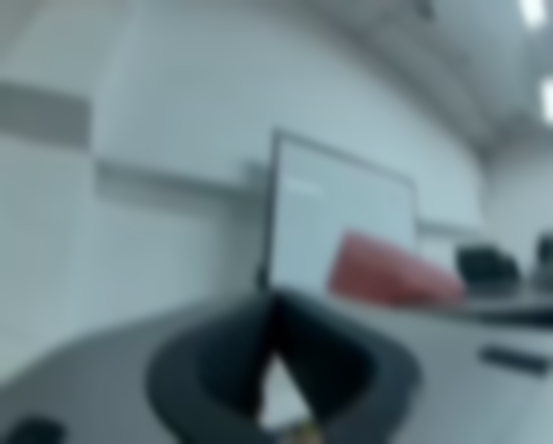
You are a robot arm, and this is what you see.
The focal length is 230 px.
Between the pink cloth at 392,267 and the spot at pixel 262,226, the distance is 1100 mm.
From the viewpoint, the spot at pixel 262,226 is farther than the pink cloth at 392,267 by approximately 1089 mm.
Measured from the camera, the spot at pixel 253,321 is 94 mm away.
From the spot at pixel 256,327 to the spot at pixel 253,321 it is 5 mm.
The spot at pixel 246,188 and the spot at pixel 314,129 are 586 mm apart.
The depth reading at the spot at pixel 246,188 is 1057 mm.
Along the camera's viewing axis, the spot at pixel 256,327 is 96 mm out.
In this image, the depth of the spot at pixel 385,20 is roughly 1398 mm.
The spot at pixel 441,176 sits 2246 mm from the camera.
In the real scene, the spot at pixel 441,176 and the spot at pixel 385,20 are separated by 1759 mm, point to point.
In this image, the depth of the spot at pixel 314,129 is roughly 1279 mm.
